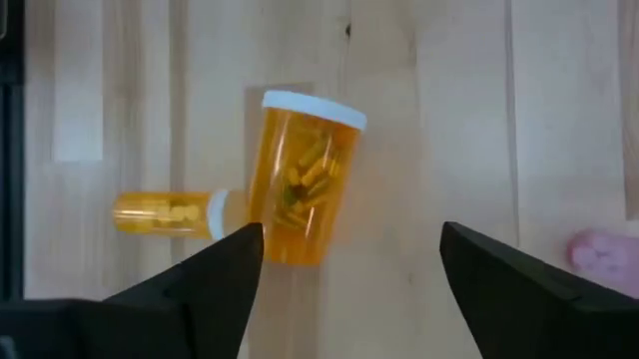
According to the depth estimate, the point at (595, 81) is 14 cm from the camera.
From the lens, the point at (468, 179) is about 15 cm away.
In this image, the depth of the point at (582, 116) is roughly 14 cm.
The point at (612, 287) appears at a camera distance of 14 cm.
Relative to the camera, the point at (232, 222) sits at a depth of 15 cm.
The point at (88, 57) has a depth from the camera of 19 cm.
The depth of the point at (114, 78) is 18 cm.
